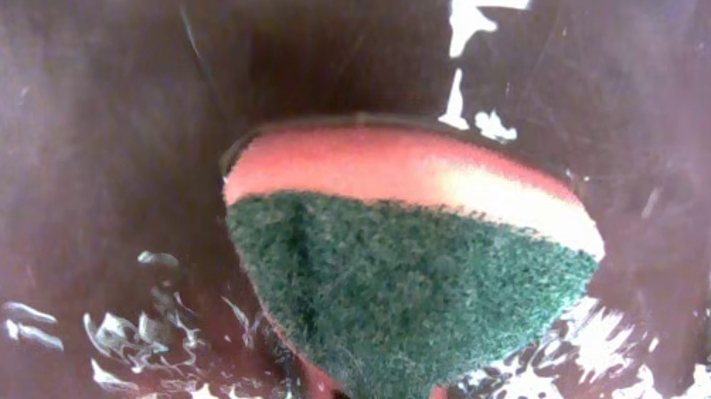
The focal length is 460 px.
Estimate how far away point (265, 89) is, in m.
0.075
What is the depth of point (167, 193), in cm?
8.1
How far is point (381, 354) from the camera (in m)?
0.073
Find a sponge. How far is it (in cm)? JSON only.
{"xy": [404, 290], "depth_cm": 6.9}
